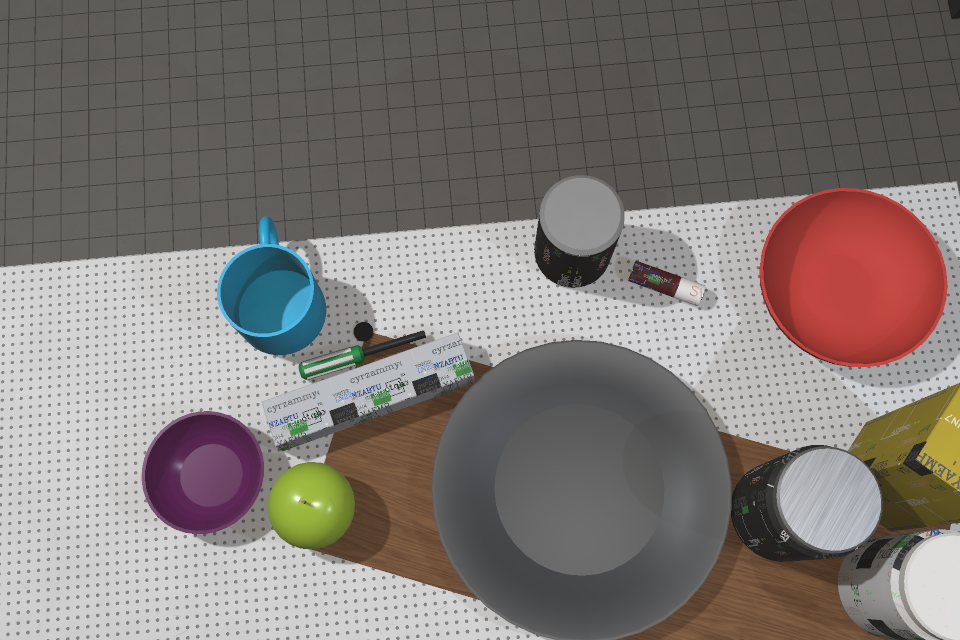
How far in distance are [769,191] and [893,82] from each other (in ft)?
1.07

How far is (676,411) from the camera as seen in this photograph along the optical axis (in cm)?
95.9

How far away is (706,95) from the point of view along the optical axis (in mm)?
1949

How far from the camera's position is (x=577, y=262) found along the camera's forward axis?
923mm

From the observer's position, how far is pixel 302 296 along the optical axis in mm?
1001

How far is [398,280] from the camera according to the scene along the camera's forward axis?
1.01 meters

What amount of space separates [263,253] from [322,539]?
26.2cm

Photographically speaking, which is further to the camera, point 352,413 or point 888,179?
point 888,179

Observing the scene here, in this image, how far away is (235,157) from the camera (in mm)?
1923

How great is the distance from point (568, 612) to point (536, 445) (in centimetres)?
15.0

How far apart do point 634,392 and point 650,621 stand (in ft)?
0.67

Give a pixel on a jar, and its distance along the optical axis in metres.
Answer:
(807,505), 0.807 metres

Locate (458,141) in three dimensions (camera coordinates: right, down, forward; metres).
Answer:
(-0.040, -0.328, 1.929)

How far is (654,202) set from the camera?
189.8 cm

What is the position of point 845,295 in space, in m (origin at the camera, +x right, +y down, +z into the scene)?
(0.348, -0.023, 0.999)

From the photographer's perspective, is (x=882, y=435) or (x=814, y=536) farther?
(x=882, y=435)

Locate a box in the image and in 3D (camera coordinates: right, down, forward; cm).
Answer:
[368,392], at (-10.0, 6.5, 94.3)

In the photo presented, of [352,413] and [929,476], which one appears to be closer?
[929,476]

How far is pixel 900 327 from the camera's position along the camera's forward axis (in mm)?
977
